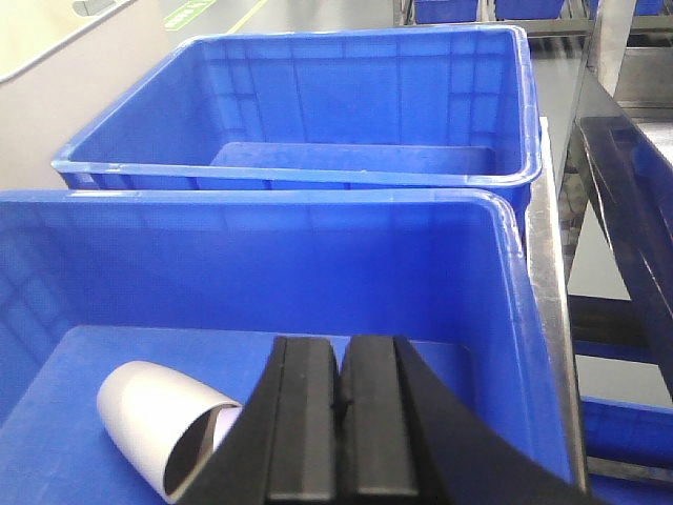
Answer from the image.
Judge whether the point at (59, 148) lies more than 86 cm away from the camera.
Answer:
no
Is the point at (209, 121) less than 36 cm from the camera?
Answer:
no
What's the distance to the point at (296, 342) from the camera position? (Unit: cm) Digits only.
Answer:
11.8
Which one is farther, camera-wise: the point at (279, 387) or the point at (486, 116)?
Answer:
point at (486, 116)
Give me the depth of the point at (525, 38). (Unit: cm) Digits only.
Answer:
57.9
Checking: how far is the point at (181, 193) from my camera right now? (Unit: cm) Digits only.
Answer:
40.8
